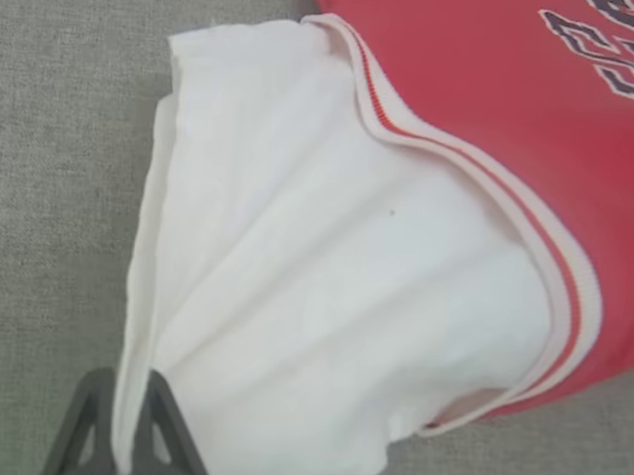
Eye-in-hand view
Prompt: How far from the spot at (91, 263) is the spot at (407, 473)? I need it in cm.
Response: Around 10.9 cm, point to point.

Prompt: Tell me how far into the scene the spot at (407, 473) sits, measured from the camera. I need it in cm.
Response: The spot at (407, 473) sits about 17.7 cm away.

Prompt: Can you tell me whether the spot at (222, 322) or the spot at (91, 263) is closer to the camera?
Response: It's the spot at (222, 322).

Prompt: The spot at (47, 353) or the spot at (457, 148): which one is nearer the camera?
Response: The closer one is the spot at (47, 353).

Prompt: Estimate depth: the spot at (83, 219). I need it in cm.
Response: Roughly 17.6 cm from the viewpoint.

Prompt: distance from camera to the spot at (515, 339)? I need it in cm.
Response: About 16.1 cm from the camera.

